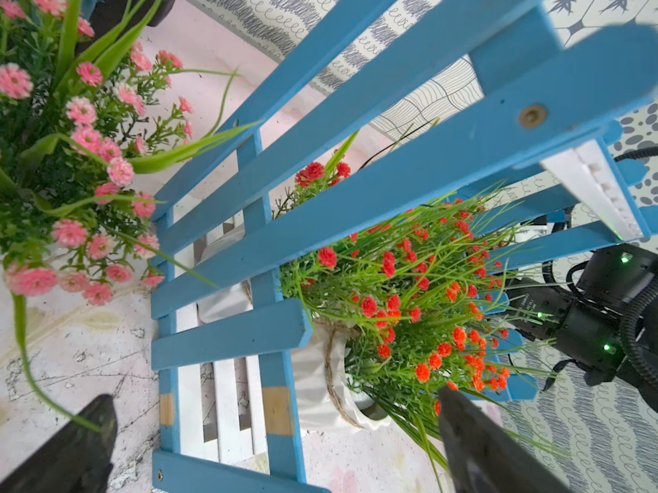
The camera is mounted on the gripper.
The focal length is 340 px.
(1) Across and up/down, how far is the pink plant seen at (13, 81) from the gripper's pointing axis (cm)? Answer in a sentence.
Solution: To line the gripper up with the pink plant seen at (13, 81) in its own frame, it should move 9.8 cm to the left and 7.6 cm up.
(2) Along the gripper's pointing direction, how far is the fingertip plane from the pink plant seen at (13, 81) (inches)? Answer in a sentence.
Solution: Ignoring sideways offset, the pink plant seen at (13, 81) is ahead of the fingertips along the approach axis by 2.8 in.
